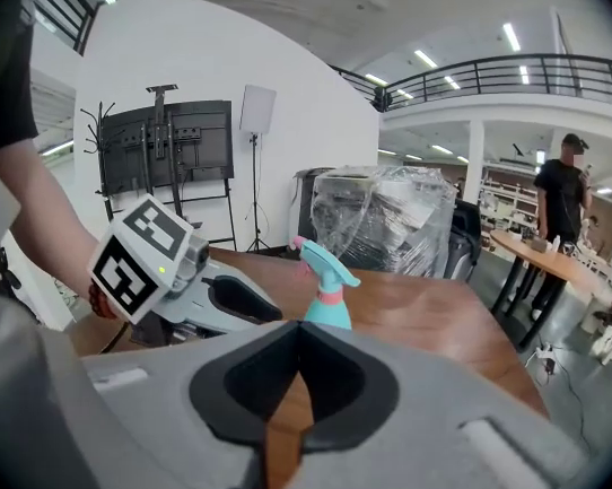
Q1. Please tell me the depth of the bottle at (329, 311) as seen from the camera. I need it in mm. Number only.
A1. 192

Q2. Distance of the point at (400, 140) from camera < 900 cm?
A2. Yes.

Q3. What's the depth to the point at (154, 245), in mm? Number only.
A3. 100

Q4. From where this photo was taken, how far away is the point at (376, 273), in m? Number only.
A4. 0.497

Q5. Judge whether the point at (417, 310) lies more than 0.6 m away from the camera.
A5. No.

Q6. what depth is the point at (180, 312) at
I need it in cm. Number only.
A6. 11.2

